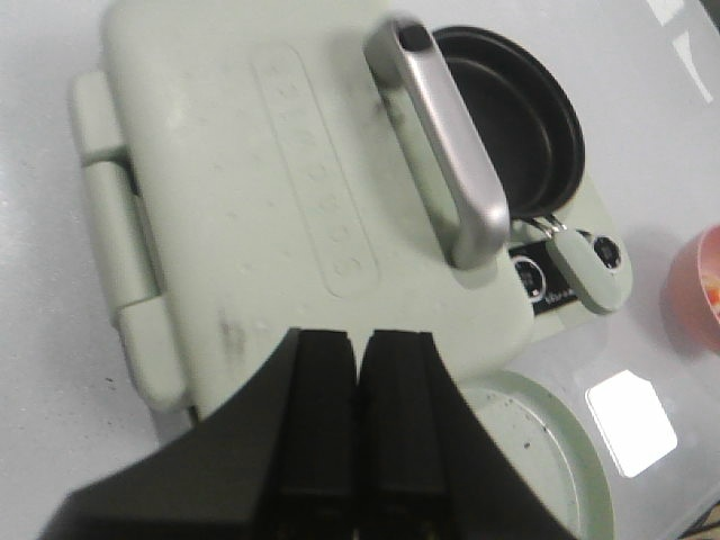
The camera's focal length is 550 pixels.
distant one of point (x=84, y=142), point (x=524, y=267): Point (x=524, y=267).
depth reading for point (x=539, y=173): 0.439 m.
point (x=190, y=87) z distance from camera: 0.282 m.
